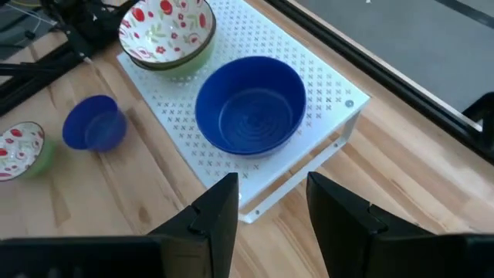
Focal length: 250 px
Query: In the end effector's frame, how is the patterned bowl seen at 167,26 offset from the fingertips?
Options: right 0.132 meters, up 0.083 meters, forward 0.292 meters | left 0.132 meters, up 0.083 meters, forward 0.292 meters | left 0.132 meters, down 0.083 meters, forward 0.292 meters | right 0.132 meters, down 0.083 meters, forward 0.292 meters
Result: left 0.132 meters, up 0.083 meters, forward 0.292 meters
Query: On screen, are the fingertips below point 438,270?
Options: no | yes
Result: no
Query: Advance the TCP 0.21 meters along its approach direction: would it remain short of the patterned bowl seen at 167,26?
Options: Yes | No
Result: Yes
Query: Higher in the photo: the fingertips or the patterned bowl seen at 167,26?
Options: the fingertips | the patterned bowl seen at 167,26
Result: the patterned bowl seen at 167,26
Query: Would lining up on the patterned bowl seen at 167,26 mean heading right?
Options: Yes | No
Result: No
